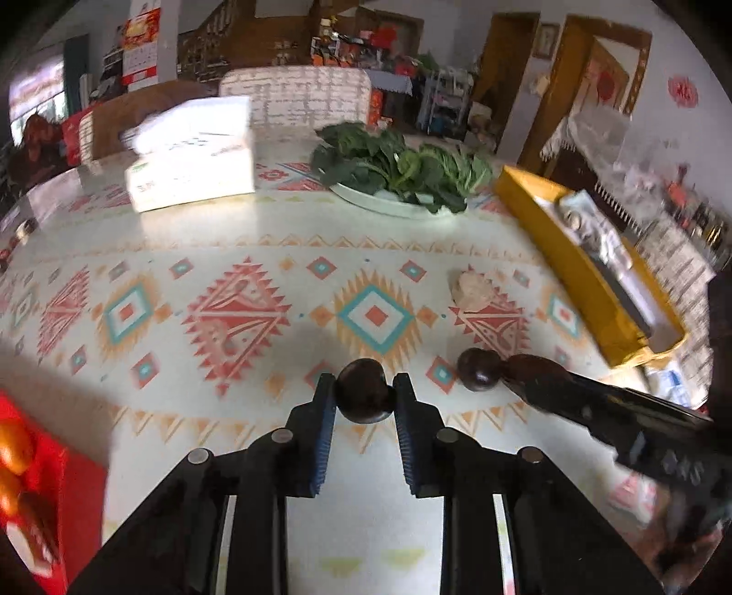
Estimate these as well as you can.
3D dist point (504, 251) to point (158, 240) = 337 mm
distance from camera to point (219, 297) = 173 mm
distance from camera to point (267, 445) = 71 mm
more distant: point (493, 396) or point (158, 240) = point (158, 240)
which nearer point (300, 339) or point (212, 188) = point (300, 339)
